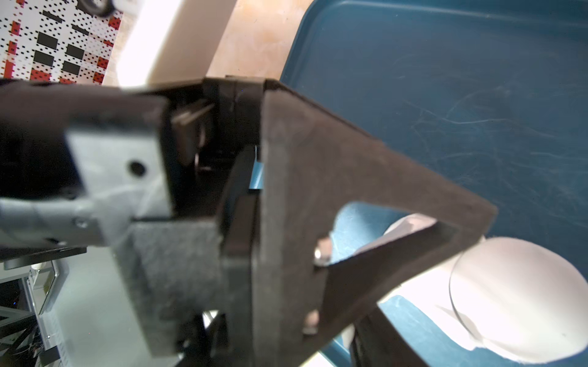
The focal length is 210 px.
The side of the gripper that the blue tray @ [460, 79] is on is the right.
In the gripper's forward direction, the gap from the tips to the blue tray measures nine centimetres.
